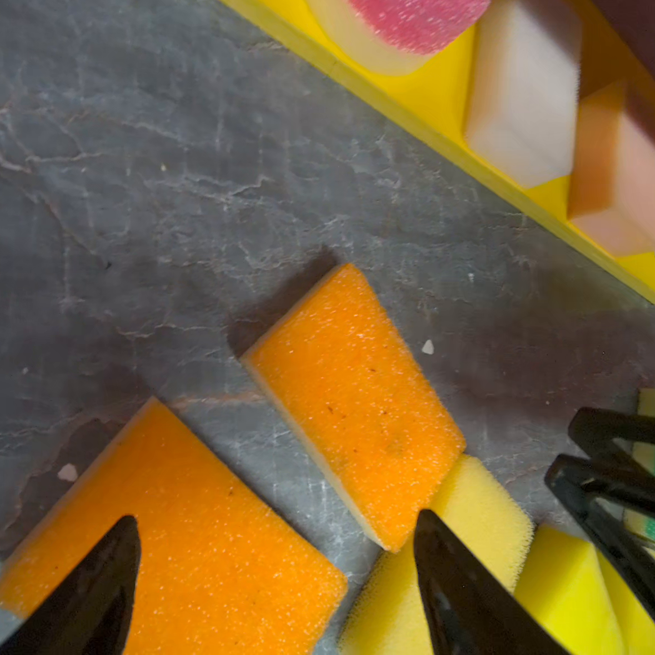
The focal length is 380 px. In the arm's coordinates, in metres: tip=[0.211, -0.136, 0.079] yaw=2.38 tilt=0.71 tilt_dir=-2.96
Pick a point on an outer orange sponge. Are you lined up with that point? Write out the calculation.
Outer orange sponge: pixel (187, 543)
Going straight down, the gripper lands at: (209, 475)
Offset right in the image ≈ -0.008 m
Offset up in the image ≈ -0.021 m
Image right, in the arm's axes = (cos(yaw), sin(yaw)) = (cos(2.38), sin(2.38)) = (-0.724, 0.690)
Image up, in the arm's axes = (-sin(yaw), cos(yaw)) = (-0.690, -0.724)
Move = offset right · image right + offset up · image up = -0.008 · (-0.724, 0.690) + (-0.021) · (-0.690, -0.724) = (0.020, 0.010) m
Goal = tip + move = (0.211, -0.136) + (0.020, 0.010) = (0.231, -0.126) m
Length of the move = √(0.020² + 0.010²) = 0.022 m
Lined up (within 0.02 m)? 0.022 ≥ 0.02, so no
